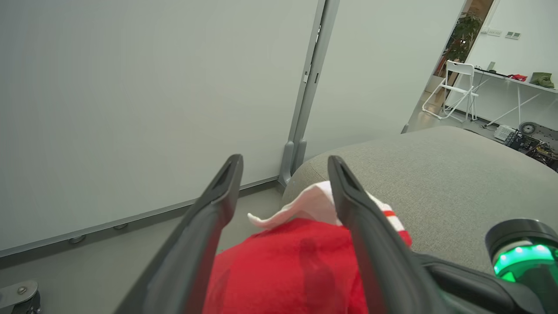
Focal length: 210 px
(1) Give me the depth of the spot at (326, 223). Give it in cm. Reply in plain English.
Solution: Approximately 13.4 centimeters.
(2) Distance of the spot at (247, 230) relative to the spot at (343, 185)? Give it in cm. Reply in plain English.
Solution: Just about 67.2 centimeters.
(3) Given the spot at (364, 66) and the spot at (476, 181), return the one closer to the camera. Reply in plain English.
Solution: The closer one is the spot at (476, 181).
